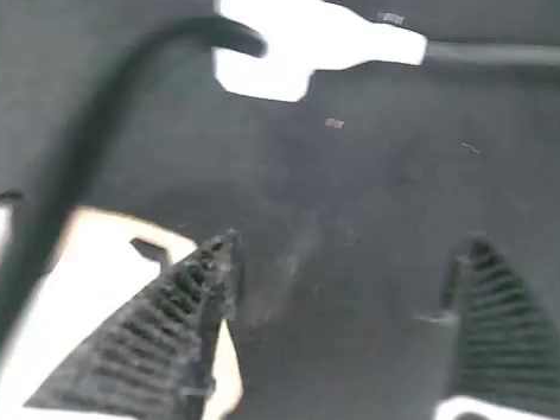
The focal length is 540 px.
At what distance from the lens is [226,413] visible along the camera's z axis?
0.764 feet

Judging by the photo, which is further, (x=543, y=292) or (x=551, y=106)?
(x=543, y=292)

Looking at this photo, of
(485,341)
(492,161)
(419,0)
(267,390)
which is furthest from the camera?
(267,390)

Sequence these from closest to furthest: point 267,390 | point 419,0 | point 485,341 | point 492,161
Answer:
point 485,341 → point 419,0 → point 492,161 → point 267,390

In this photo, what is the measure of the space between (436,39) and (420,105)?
0.022 metres

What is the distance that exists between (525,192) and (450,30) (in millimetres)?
70

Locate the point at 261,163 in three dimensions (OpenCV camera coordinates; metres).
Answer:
(-0.006, -0.016, 0.188)

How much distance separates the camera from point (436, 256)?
212 mm

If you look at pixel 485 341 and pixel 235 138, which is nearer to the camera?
pixel 485 341

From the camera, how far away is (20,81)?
16.8 cm

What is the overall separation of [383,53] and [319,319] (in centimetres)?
10.6

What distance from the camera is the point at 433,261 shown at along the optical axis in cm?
21.2

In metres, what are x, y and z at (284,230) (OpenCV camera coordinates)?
(0.002, 0.008, 0.200)

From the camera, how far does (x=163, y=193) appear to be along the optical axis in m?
0.188

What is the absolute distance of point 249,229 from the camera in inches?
7.80

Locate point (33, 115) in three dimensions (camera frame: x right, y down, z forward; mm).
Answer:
(-79, -30, 172)

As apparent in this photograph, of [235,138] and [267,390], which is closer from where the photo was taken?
[235,138]

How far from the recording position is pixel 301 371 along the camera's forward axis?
22.8 centimetres

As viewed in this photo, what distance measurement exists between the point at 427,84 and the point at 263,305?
0.336ft

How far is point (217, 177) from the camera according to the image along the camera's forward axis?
18.8 cm

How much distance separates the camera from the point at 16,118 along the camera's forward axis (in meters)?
0.172

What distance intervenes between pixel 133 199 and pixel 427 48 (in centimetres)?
11.3

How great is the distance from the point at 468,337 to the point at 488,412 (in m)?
0.017
